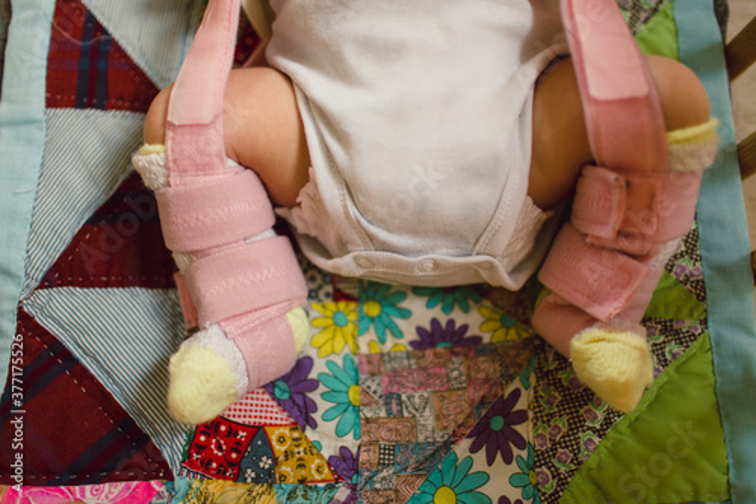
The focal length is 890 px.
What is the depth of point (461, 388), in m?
0.537
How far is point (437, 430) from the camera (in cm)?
52.7
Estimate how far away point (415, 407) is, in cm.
53.4
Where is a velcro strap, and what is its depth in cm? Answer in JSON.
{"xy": [634, 208], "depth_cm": 46.0}
